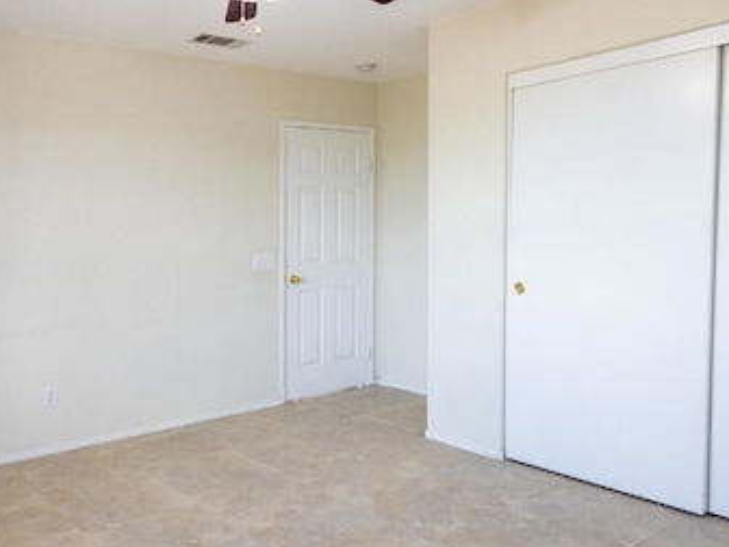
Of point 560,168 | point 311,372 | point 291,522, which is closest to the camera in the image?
point 291,522

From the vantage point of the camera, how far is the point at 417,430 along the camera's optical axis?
474 cm

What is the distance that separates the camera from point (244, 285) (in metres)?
5.19

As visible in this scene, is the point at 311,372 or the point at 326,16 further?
the point at 311,372

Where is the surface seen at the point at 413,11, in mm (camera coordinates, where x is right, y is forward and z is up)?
(250, 4129, 1405)

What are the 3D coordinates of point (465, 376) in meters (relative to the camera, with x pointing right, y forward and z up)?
(0.58, 4.33, -0.61)

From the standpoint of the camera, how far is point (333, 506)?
3.42 meters

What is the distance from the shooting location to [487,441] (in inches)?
167

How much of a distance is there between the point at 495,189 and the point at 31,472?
9.89 ft

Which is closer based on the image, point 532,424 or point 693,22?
point 693,22

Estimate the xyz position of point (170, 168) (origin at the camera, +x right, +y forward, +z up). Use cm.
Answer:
(-128, 477, 68)

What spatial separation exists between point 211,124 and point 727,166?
313 centimetres

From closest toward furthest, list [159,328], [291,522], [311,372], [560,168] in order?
[291,522] < [560,168] < [159,328] < [311,372]

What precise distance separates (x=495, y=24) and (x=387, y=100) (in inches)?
78.8

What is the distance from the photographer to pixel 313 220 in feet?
18.5

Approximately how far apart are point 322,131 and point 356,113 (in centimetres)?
40

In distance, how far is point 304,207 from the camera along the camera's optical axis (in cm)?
556

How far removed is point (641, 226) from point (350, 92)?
2.96 m

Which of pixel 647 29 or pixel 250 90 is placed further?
pixel 250 90

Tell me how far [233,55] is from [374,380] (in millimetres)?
2808

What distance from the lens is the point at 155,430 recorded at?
15.3ft

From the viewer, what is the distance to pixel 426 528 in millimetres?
3175

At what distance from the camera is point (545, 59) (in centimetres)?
390
